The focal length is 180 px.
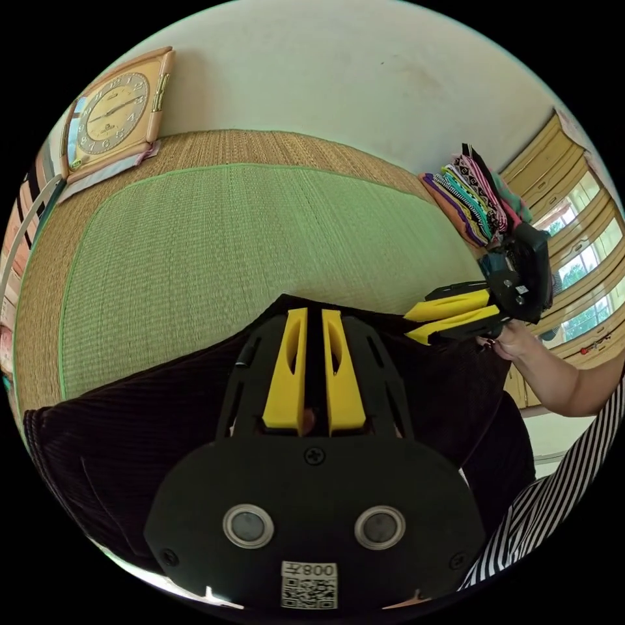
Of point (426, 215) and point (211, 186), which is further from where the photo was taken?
point (426, 215)

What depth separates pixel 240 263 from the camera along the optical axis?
29.9 cm

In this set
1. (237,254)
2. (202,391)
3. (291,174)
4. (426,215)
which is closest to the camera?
(202,391)

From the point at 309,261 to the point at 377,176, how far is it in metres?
0.68

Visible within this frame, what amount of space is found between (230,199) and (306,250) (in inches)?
8.71

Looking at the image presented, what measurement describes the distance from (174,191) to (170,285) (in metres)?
0.28

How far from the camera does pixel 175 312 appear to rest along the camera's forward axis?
23.6 centimetres

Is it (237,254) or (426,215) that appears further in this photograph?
(426,215)

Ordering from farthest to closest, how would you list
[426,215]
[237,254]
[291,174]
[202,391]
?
[426,215]
[291,174]
[237,254]
[202,391]

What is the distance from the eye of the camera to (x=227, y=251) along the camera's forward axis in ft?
0.98

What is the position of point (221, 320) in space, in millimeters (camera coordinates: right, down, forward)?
(-144, 1, 259)

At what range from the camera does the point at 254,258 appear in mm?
311

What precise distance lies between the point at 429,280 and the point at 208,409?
1.981 feet

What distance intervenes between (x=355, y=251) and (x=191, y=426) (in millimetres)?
442

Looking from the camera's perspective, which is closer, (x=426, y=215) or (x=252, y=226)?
(x=252, y=226)

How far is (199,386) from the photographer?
0.632 ft

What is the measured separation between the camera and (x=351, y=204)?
47.2cm

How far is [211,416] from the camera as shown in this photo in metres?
0.18

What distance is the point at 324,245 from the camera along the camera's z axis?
0.38 metres

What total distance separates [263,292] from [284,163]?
0.47 m

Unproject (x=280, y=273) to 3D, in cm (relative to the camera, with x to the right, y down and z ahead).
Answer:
(-6.4, -8.3, 31.9)

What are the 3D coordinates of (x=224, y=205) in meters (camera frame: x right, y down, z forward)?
(-0.201, -0.251, 0.327)

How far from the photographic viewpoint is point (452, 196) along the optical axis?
0.77 metres
